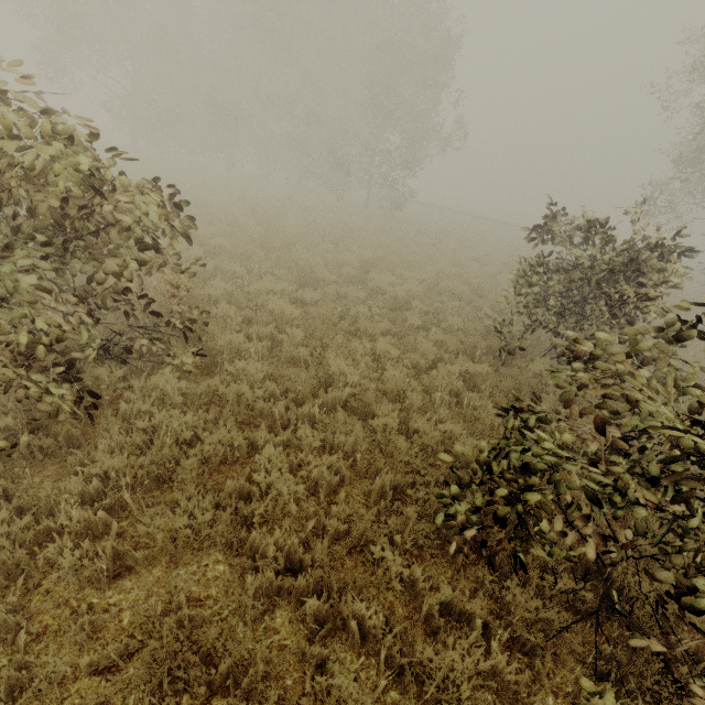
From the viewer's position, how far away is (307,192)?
89.4ft

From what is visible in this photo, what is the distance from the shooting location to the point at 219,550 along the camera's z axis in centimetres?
344

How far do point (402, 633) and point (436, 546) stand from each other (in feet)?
3.85

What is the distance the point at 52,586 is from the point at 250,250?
967cm

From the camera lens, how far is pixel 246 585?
2.93 meters

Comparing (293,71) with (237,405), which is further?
(293,71)

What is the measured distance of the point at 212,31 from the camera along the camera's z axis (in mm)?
24875

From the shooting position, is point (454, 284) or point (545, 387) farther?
point (454, 284)

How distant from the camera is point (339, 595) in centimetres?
309

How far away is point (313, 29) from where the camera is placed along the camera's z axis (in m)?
19.8

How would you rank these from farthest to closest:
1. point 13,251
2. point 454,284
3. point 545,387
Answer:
point 454,284 > point 545,387 > point 13,251

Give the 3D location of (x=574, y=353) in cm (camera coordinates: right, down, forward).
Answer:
(217, 1, 345)

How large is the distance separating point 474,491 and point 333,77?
27.6m

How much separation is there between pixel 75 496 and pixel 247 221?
13.6 metres

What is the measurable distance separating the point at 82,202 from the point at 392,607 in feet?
17.7

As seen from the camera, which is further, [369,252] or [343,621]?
[369,252]

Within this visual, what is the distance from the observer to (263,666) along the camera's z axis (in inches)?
93.4

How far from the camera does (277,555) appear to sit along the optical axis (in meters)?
3.25

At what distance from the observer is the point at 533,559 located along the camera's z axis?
12.7ft

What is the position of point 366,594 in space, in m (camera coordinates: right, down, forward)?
(0.13, 2.30, 3.36)

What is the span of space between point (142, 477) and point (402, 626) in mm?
2826

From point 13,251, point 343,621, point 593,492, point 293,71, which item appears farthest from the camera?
point 293,71

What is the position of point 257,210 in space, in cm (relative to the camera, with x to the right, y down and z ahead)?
(-426, -632, 1574)
